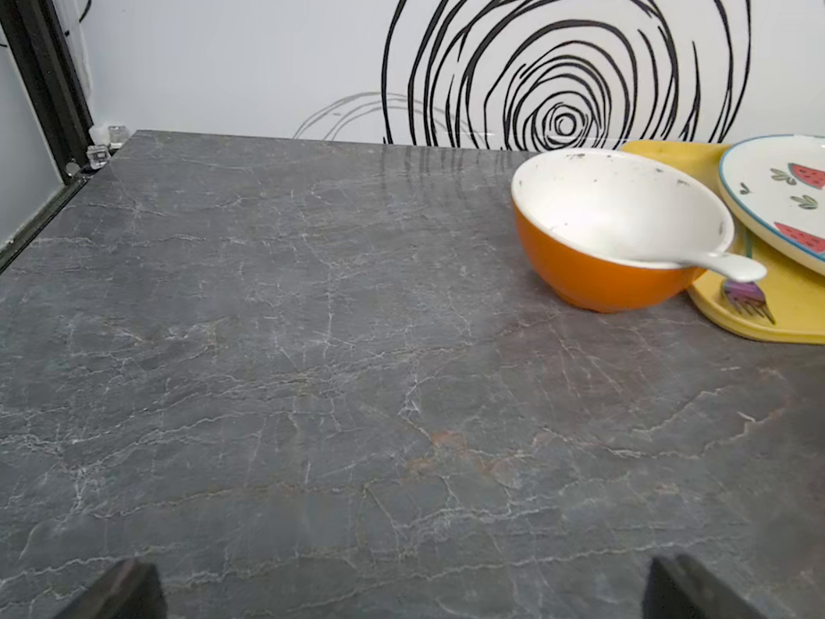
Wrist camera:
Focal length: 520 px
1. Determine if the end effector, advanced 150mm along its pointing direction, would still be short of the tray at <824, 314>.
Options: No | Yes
Yes
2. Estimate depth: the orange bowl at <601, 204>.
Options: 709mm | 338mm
338mm
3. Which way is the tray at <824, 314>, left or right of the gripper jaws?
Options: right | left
right
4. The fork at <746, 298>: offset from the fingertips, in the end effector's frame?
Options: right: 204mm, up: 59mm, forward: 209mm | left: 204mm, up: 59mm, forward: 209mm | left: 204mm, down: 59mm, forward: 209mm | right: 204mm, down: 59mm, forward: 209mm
right: 204mm, down: 59mm, forward: 209mm
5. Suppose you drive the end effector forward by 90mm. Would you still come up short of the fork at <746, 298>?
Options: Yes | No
Yes
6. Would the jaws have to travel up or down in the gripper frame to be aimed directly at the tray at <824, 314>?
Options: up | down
down
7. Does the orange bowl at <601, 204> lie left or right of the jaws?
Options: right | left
right
